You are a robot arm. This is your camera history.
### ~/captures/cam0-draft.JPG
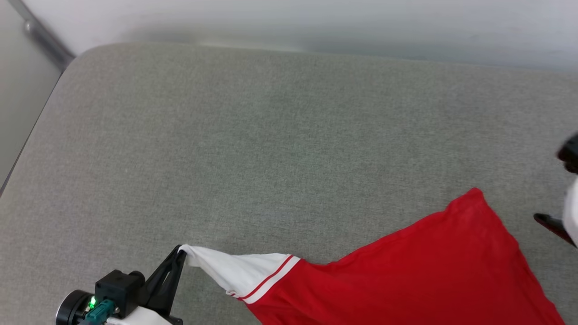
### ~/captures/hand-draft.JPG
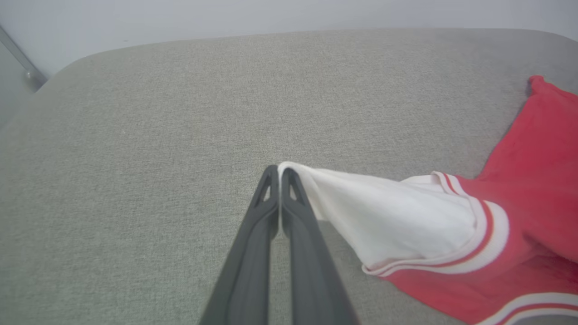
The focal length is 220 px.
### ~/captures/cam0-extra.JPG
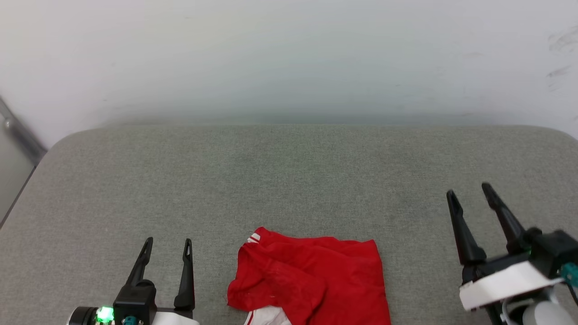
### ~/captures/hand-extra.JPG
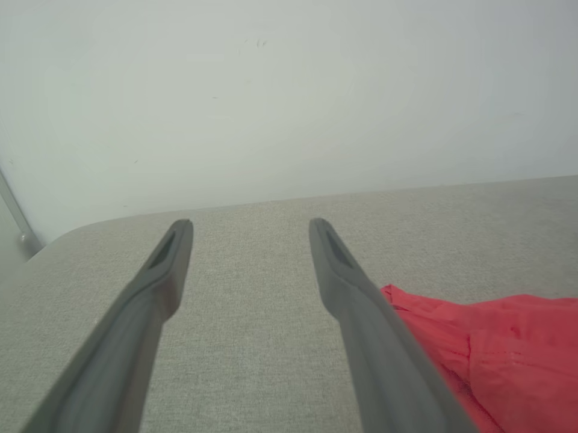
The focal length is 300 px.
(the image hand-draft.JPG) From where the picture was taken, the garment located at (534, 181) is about 20 cm away.
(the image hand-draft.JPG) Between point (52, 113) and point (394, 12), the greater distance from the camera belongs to point (394, 12).
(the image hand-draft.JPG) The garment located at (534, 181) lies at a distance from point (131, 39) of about 85 cm.
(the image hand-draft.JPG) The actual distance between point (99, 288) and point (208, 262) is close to 8 cm.
